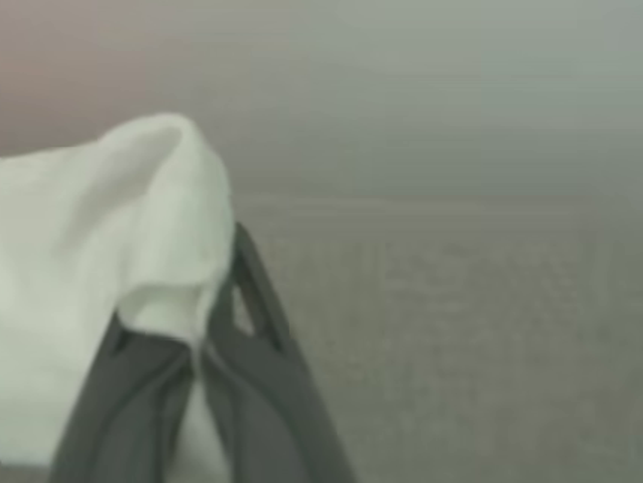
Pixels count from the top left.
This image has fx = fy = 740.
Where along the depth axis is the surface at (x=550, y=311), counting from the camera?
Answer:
approx. 10.9 in
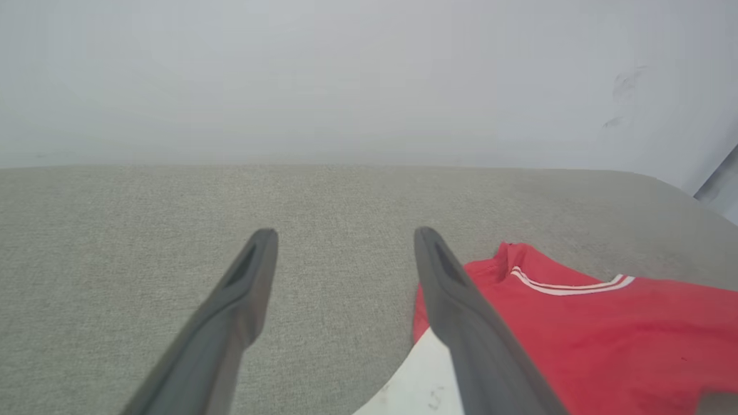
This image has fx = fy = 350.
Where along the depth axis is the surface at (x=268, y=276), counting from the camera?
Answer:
approx. 3.6 in
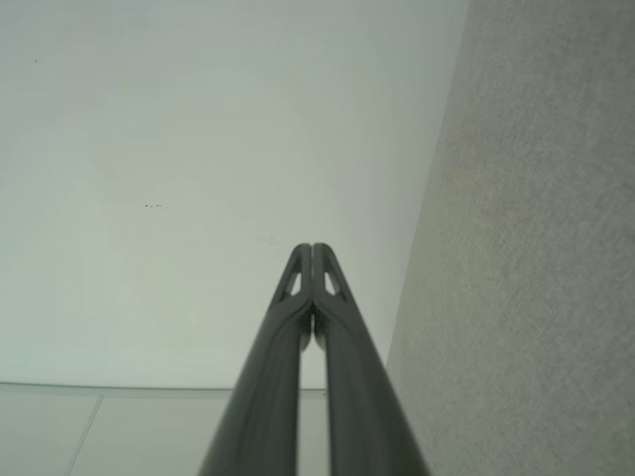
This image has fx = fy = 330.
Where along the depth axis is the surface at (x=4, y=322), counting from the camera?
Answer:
approx. 30.8 in
